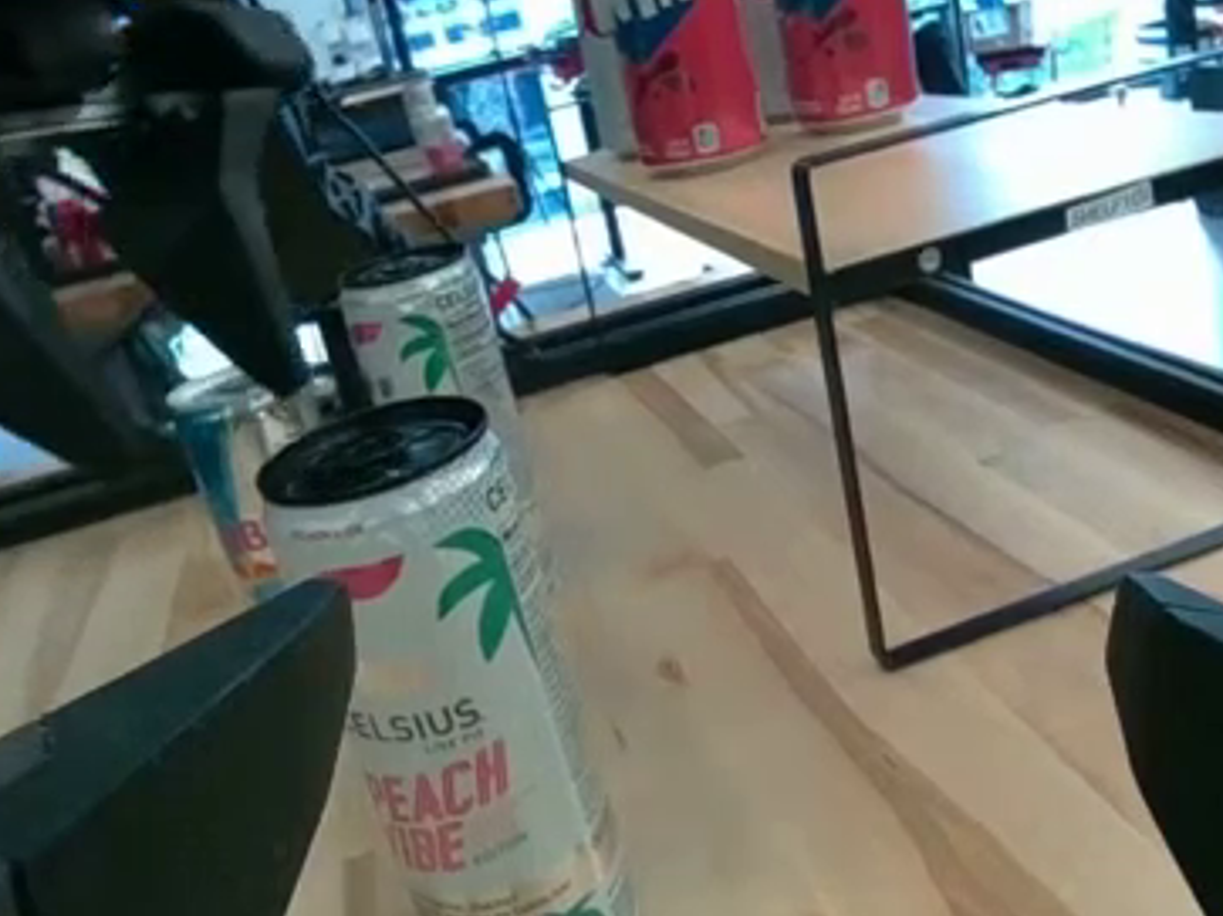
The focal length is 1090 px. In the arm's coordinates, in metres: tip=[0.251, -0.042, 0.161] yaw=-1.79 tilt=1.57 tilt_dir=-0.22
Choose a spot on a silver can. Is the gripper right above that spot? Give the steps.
Silver can: pixel (417, 339)
Going straight down, the gripper lands: below the picture
Offset right in the picture ≈ -0.109 m
Offset up in the picture ≈ 0.321 m
Picture right, in the arm's axes = (cos(yaw), sin(yaw)) = (cos(-1.79), sin(-1.79)) = (-0.217, -0.976)
Picture up, in the arm's axes = (-sin(yaw), cos(yaw)) = (0.976, -0.217)
Move = offset right × picture right + offset up × picture up = -0.109 × (-0.217, -0.976) + 0.321 × (0.976, -0.217) = (0.337, 0.037) m
Goal = tip + move = (0.251, -0.042) + (0.337, 0.037) = (0.588, -0.005) m
Distance to move = √(0.337² + 0.037²) = 0.339 m
Lined up (within 0.02 m)? 0.339 ≥ 0.02, so no
